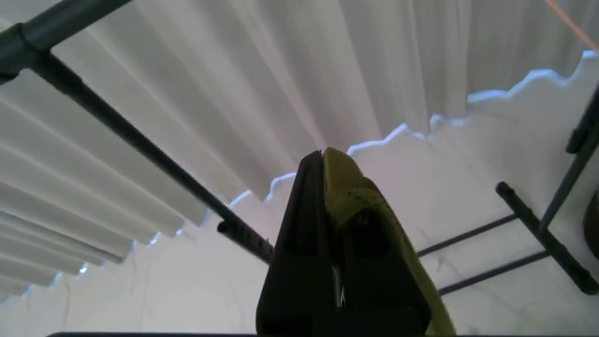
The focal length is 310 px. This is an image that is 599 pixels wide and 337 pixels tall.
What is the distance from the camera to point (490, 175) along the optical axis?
115.4 centimetres

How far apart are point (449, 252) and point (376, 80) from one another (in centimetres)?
68.5

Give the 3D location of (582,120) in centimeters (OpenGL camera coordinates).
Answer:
(57.5, 9.9, -60.5)

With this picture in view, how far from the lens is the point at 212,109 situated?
44.81 inches

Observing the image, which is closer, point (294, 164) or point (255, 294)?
point (255, 294)

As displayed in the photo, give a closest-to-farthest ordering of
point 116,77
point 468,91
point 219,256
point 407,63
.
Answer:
point 116,77 < point 407,63 < point 468,91 < point 219,256

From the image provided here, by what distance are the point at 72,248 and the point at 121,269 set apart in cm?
25.7

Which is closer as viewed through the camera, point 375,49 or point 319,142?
point 375,49

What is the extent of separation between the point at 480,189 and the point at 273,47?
91.9 centimetres

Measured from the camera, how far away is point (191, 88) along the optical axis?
105.0 cm

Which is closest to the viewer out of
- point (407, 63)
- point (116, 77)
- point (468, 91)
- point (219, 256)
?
point (116, 77)

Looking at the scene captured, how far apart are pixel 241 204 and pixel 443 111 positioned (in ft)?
3.470

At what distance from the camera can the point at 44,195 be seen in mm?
1247

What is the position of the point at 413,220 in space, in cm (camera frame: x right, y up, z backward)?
(45.0, -19.8, -117.6)

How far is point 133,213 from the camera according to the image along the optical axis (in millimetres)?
1427

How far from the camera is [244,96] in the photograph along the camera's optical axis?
1.122m

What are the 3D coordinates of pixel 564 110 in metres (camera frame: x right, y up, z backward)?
(1.054, 0.232, -1.183)

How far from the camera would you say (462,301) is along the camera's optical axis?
0.970 m

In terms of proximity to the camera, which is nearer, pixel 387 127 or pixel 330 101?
pixel 330 101

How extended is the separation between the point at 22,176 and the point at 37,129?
0.886 ft

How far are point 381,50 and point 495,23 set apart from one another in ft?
1.358

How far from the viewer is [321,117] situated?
123.1cm

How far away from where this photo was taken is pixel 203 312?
1316mm
